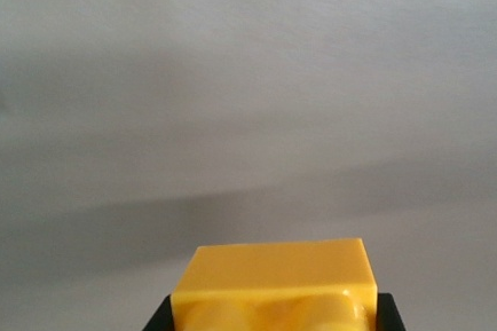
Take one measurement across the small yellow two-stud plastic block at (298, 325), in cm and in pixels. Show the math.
Real size ≈ 6.1 cm
Edges: (175, 330), (375, 323)
Size in the image = √((375 − 175)² + (330 − 323)²) = 200 px
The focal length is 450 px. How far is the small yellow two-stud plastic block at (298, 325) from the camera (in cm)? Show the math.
Distance from the camera = focal length × real size ÷ size in the image = 450 × 6.1 ÷ 200 = 13.7 cm
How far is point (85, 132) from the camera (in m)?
0.24
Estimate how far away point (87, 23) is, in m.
0.23
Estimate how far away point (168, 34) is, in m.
0.23
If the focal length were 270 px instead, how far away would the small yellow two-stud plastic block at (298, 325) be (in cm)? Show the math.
Distance from the camera = focal length × real size ÷ size in the image = 270 × 6.1 ÷ 200 = 8.2 cm
